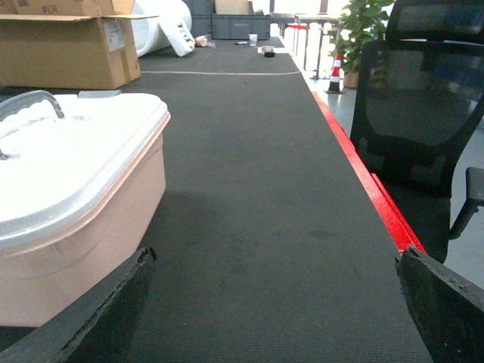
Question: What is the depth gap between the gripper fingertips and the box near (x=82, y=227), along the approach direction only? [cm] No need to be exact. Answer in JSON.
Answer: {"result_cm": 11}

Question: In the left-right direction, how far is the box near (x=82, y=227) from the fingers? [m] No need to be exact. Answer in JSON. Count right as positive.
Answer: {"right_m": -0.14}

